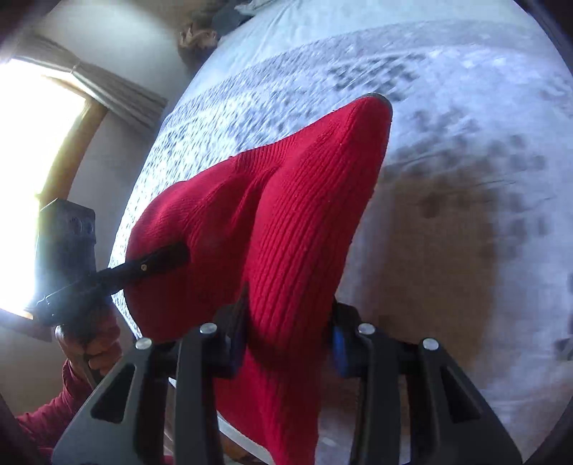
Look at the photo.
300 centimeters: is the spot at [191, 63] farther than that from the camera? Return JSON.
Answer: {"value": false}
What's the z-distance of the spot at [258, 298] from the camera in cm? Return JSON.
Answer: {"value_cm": 10.2}
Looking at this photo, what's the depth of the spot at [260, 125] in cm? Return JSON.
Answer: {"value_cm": 39.5}
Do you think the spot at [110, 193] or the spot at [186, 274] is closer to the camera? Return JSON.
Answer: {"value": "spot at [186, 274]"}
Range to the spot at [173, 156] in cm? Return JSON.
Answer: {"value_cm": 56.9}
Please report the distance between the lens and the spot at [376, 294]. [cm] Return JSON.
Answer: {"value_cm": 19.3}
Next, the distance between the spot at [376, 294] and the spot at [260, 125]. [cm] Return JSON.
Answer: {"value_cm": 36.9}
